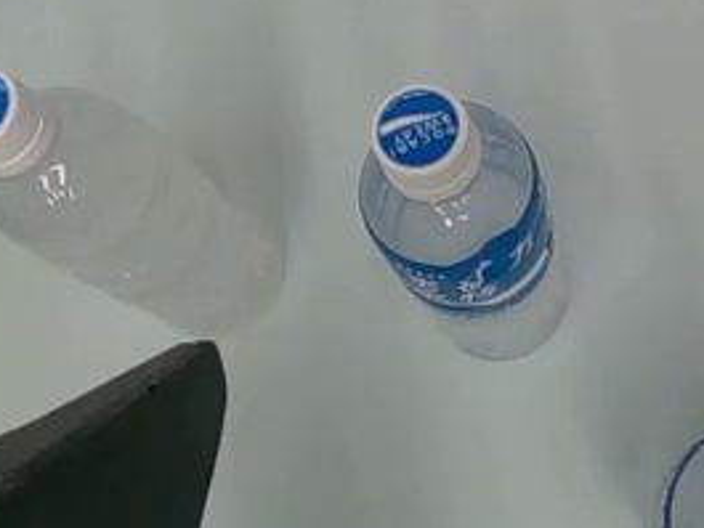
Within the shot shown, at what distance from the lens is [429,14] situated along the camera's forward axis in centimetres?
54.9

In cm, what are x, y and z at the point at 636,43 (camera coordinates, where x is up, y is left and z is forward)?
(11.3, -14.5, 51.6)

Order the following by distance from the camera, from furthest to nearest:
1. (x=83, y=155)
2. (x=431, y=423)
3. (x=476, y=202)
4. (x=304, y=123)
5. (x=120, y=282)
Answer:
(x=304, y=123), (x=431, y=423), (x=120, y=282), (x=83, y=155), (x=476, y=202)

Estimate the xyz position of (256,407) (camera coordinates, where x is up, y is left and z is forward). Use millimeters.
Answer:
(-69, 44, 515)

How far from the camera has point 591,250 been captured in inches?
19.41

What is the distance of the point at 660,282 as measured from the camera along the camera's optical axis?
48.0 cm

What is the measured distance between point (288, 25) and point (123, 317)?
0.575 feet

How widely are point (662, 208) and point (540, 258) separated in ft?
0.448

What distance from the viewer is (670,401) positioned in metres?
0.465

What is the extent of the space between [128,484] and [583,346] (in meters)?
0.384

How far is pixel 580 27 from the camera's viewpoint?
52.6 cm

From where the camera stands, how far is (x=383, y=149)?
1.005 ft

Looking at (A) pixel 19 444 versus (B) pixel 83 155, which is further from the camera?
(B) pixel 83 155

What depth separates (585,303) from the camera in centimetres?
48.7

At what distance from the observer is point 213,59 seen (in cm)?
57.3

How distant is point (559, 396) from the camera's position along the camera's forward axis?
479 millimetres

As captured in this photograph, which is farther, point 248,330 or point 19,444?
point 248,330

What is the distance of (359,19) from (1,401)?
266mm

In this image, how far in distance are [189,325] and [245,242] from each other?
0.170 ft

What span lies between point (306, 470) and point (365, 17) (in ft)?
0.780

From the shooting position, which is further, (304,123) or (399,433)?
(304,123)

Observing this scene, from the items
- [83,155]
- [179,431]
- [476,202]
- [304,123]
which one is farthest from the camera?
[304,123]

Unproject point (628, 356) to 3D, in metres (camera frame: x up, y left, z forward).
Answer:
(-0.044, -0.129, 0.475)
